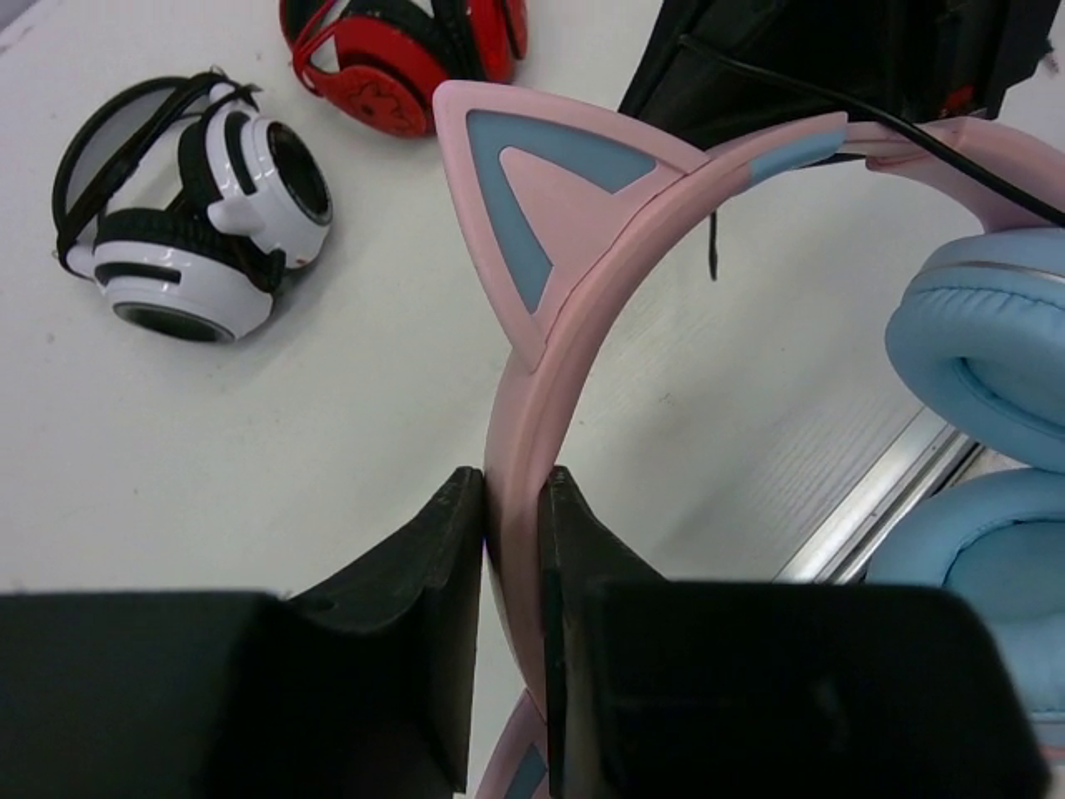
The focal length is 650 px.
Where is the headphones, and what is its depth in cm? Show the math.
Pixel: (190, 270)
Opposite edges: (106, 299), (267, 119)
Apparent size = √((267 − 106)² + (299 − 119)²) = 241 px
True size ≈ 13.6 cm
Distance from the camera = focal length × true size ÷ apparent size = 650 × 13.6 ÷ 241 = 36.7 cm
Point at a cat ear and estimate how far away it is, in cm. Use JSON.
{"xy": [553, 173], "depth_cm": 11.5}
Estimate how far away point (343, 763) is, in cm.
5.3
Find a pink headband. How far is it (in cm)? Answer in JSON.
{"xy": [601, 225], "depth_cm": 11.9}
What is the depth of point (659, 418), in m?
0.398
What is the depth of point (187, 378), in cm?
42.8
